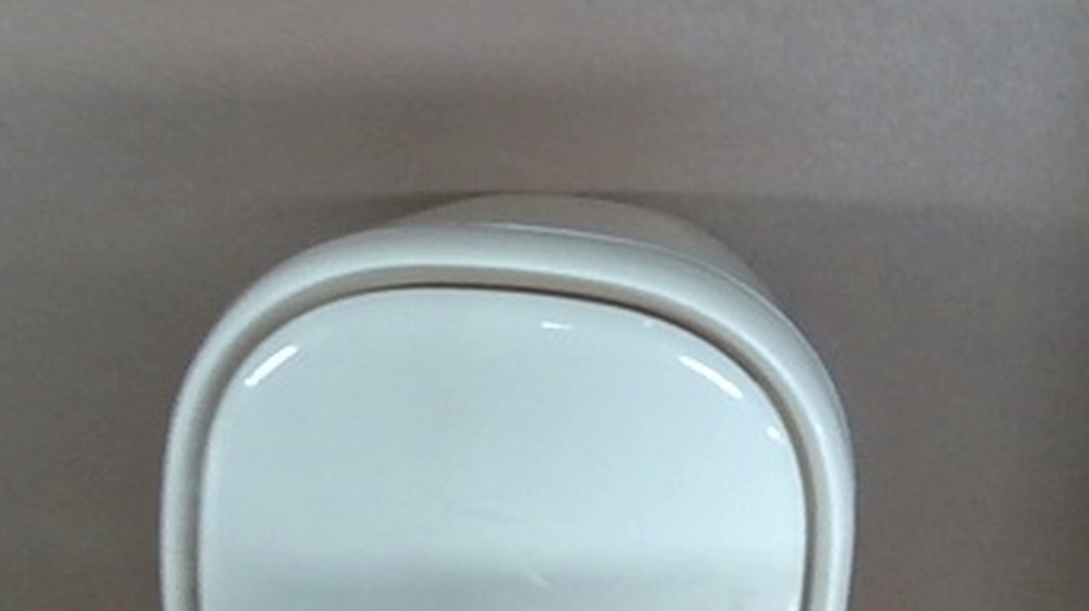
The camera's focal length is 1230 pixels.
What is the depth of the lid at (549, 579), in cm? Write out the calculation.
Physical size ≈ 12.5 cm
Endpoints: (167, 579), (832, 579)
Size in the image = 832 - 167 = 665 px
Depth = focal length × physical size / size in the image = 1230 × 12.5 / 665 = 23.1 cm
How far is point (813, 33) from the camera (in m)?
0.331
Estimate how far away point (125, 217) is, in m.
0.349
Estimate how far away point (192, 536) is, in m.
0.228
